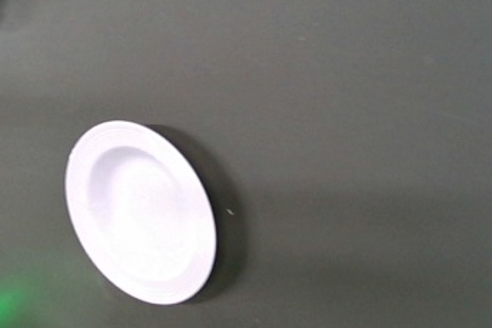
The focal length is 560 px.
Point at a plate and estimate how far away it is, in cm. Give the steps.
Pixel: (140, 208)
Opposite edges: (97, 125), (184, 299)
Apparent size = sqrt((184 - 97)^2 + (299 - 125)^2) = 195 px
Real size: about 22.0 cm
Depth = focal length * real size / apparent size = 560 * 22.0 / 195 = 63.2 cm
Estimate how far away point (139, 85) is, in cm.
61.5
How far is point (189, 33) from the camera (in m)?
0.557
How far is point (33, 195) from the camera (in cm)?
78.8
